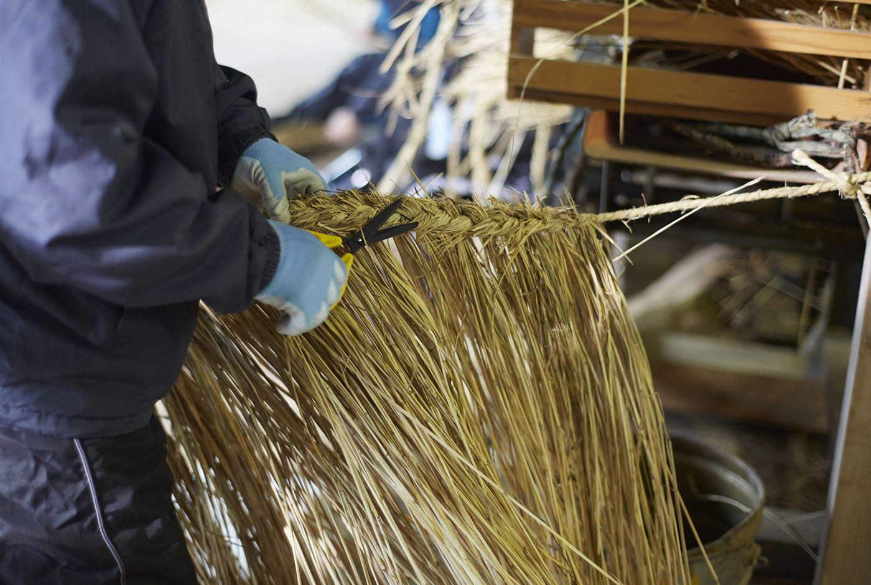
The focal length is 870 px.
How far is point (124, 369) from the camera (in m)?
0.788
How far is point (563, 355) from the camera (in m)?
1.032
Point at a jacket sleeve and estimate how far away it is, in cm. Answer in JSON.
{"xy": [236, 119], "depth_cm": 95.3}
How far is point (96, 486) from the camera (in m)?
0.803
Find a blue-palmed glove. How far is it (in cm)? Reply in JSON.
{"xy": [304, 280], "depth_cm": 80.0}
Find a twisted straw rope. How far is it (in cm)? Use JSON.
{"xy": [433, 217], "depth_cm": 91.2}
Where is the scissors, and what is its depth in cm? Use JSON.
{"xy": [366, 236], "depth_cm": 87.2}
